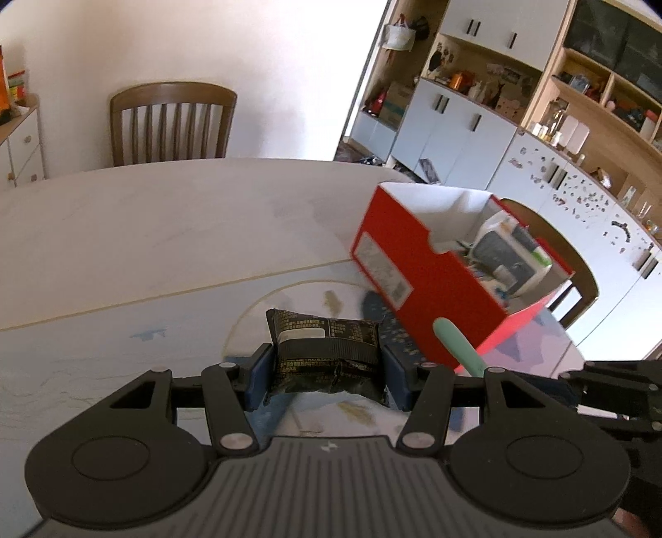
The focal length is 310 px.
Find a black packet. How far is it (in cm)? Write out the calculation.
Pixel: (320, 354)
Edge pixels: (322, 392), (329, 318)
Apparent span = √((329 − 322)² + (392 − 318)²) = 74 px
Physical span ≈ 3.3 cm
Distance = focal length × physical span ÷ apparent span = 310 × 3.3 ÷ 74 = 13.8 cm
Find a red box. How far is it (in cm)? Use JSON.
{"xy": [424, 284], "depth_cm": 31.4}
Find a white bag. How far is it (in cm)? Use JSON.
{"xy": [398, 36], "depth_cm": 225.4}
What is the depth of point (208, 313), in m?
0.284
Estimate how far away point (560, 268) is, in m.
0.393
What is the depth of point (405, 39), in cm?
227.7
